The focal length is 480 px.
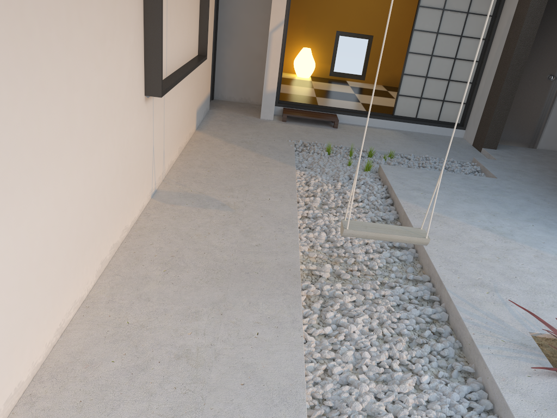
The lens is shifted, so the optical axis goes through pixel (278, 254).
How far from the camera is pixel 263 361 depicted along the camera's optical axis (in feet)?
6.95

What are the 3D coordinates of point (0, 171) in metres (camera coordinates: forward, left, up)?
(1.48, 0.86, 0.26)

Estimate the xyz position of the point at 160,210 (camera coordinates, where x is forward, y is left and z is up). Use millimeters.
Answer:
(3344, 820, 307)

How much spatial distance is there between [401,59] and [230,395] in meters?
8.16

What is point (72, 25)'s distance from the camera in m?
1.87

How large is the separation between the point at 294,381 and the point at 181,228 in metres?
1.49

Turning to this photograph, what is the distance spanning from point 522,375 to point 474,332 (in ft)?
1.02

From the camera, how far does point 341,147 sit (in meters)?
5.30

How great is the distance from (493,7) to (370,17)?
2899 mm

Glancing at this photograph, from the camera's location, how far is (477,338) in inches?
92.9

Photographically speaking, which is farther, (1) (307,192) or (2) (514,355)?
(1) (307,192)

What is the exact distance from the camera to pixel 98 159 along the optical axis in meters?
2.33

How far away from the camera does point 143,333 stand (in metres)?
2.19

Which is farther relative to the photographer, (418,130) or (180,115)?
(418,130)

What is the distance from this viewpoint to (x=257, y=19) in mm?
6201

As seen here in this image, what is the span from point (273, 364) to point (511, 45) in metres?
5.06

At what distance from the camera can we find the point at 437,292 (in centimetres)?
287

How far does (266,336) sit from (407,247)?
154 cm

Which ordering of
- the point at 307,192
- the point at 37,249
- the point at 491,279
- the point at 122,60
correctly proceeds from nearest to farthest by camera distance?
the point at 37,249 → the point at 122,60 → the point at 491,279 → the point at 307,192

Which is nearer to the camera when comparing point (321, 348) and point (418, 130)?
point (321, 348)

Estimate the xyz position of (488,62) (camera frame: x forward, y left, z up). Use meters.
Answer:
(5.93, -2.59, 2.37)

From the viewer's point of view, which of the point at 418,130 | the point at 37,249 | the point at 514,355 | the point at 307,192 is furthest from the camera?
the point at 418,130

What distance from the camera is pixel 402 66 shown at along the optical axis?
864cm
